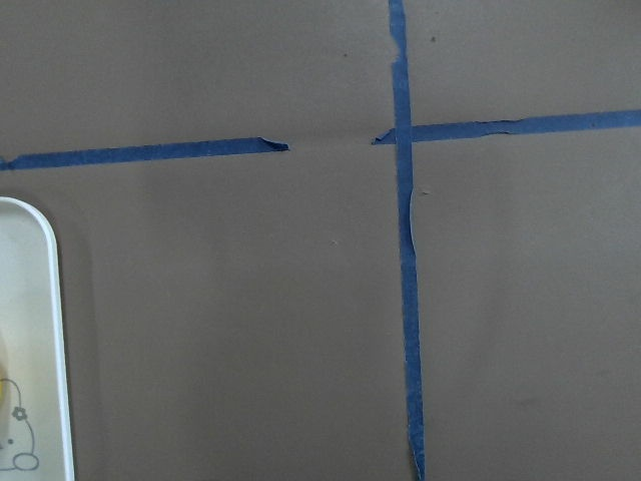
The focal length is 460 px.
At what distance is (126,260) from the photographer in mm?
309

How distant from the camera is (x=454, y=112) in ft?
0.950

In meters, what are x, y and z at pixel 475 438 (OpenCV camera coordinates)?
(0.097, 0.127, 0.294)

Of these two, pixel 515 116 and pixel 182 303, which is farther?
pixel 182 303

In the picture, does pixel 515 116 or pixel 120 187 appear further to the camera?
pixel 120 187

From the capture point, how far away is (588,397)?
28.8cm

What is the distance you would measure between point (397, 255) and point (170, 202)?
15.2 cm

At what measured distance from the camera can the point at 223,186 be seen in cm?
30.3

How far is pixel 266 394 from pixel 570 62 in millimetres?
283

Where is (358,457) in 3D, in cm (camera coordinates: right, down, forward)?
(2.4, 14.2, 30.0)

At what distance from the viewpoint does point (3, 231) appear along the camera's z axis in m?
0.314

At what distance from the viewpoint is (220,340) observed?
12.05 inches

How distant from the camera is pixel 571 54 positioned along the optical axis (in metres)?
0.283

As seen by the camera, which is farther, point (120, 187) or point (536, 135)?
point (120, 187)

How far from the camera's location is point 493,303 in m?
0.291

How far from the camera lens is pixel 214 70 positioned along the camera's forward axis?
0.301m

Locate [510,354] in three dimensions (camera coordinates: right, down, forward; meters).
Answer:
(0.118, 0.072, 0.291)

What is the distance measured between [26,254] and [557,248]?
0.347 meters

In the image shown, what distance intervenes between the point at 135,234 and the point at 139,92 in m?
0.094

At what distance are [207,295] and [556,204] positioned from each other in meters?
0.229

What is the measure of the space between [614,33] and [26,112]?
38.2cm
